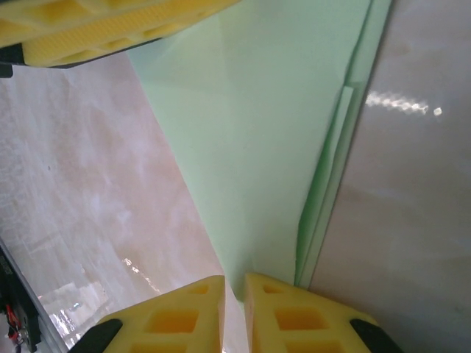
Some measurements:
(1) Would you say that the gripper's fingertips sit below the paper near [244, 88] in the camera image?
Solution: Yes
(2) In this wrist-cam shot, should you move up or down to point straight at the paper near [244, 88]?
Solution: Up
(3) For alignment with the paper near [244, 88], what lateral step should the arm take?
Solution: Right 0.002 m
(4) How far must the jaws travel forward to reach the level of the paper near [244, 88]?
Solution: Around 0.014 m
